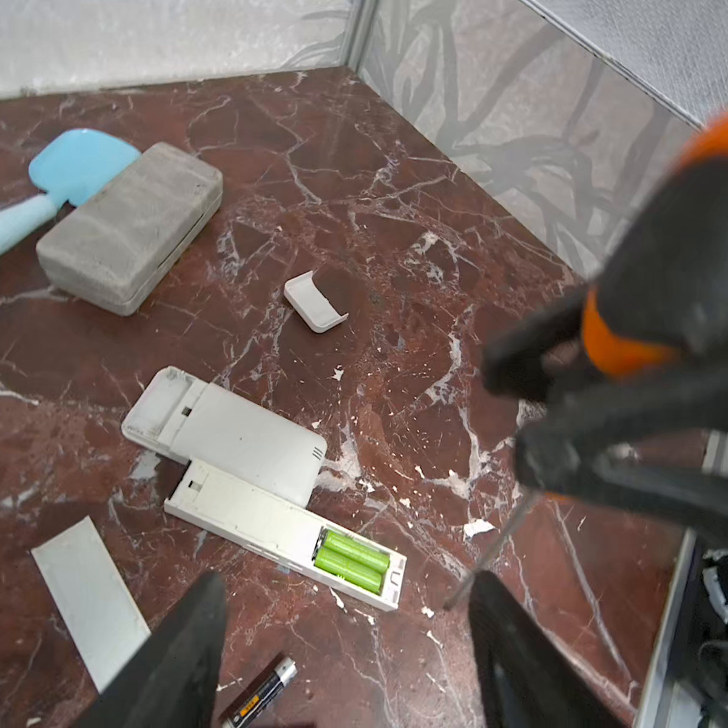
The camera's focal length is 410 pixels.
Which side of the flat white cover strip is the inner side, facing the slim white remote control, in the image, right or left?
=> right
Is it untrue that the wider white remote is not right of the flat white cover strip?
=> yes
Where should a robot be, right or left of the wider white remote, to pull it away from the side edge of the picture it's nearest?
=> right
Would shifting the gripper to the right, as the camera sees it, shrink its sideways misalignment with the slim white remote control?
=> no
